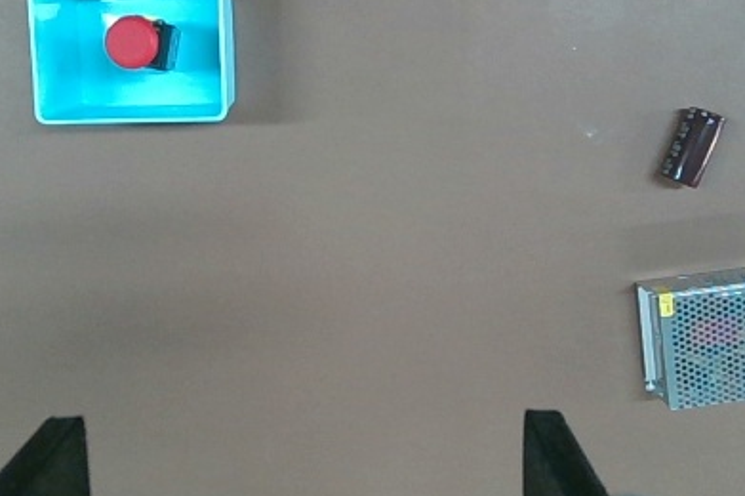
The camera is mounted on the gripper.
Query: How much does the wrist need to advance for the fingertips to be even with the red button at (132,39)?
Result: 37.5 cm
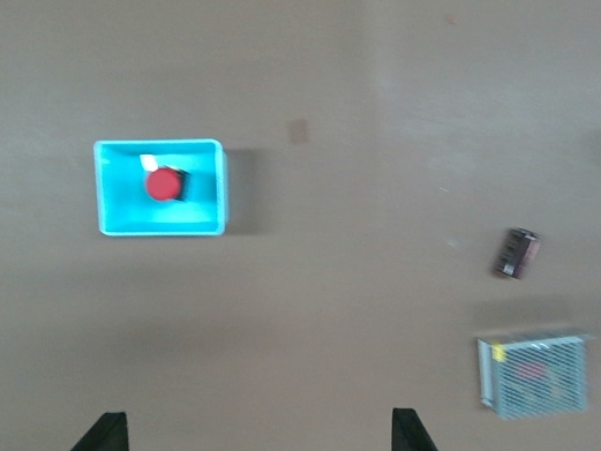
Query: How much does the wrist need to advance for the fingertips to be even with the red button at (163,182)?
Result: 34.8 cm
